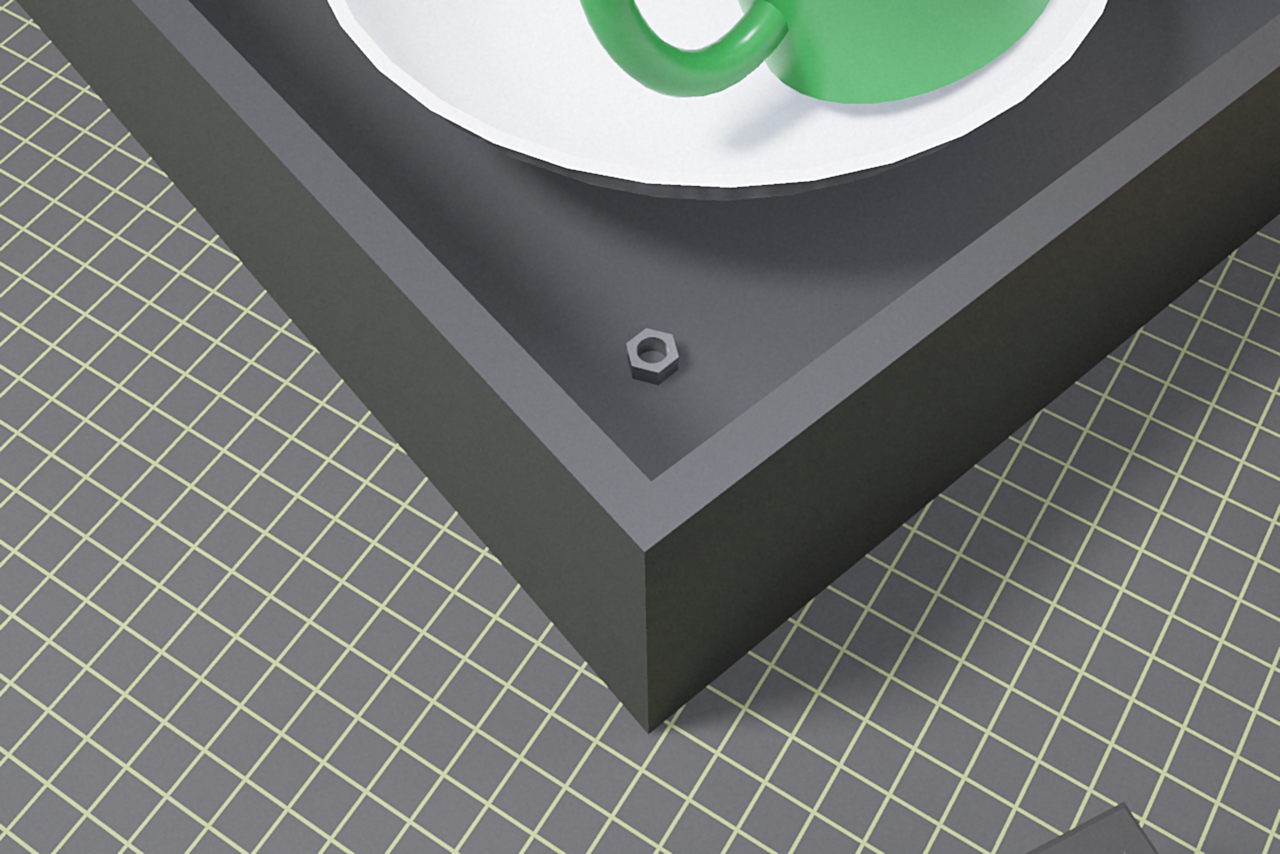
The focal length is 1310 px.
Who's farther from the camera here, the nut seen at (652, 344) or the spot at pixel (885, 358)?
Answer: The nut seen at (652, 344).
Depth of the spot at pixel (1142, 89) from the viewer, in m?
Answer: 0.308 m.
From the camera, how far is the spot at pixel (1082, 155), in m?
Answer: 0.297 m.
